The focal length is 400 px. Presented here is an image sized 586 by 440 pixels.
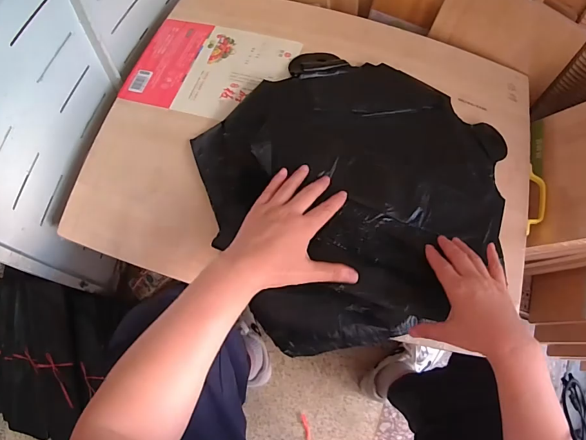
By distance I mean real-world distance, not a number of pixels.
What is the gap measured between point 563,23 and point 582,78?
16.3cm

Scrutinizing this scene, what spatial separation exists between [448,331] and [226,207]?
0.296m

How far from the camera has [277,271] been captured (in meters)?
0.397

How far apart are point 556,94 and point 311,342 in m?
0.688

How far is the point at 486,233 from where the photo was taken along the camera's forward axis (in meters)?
0.478

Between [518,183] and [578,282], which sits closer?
[518,183]

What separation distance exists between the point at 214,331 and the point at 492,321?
27.0 cm

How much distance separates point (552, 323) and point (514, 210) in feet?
0.964

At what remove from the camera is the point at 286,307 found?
1.562 feet

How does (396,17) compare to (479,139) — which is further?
(396,17)

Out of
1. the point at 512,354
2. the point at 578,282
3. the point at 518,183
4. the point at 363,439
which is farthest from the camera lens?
the point at 363,439

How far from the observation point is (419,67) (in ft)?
1.947

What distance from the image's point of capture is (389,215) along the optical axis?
48.2cm

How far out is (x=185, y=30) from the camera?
61.5 cm

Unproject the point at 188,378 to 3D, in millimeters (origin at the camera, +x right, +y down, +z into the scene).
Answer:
(-102, 146, 341)

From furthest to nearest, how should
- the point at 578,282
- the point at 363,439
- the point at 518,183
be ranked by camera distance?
the point at 363,439 > the point at 578,282 > the point at 518,183

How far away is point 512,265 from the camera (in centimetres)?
49.1

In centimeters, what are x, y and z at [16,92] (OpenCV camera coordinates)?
(-37.0, -16.2, 40.8)

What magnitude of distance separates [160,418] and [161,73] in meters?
0.503

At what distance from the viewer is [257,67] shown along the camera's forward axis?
59.0 centimetres

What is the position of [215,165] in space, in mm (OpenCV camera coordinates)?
(-102, -70, 510)

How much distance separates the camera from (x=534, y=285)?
0.694 metres
